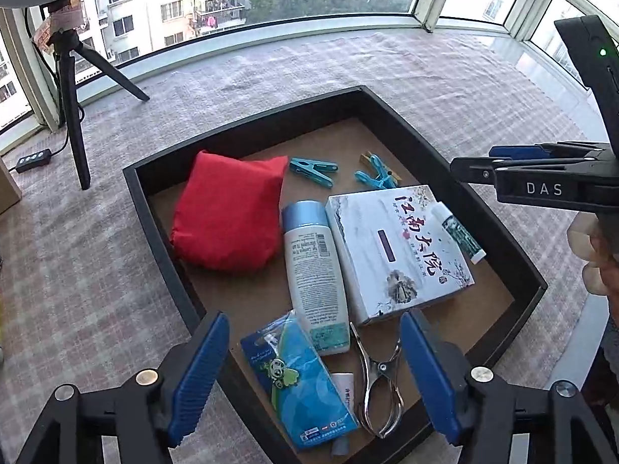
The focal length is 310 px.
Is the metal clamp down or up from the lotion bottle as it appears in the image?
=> down
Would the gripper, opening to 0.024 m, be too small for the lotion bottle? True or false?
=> true
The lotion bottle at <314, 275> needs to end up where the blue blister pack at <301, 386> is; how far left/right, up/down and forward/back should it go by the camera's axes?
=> 0.010 m left, 0.085 m down, 0.038 m back
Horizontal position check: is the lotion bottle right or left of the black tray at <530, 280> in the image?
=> left
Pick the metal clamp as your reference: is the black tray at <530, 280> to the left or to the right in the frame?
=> right
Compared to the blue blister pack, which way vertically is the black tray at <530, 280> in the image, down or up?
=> up
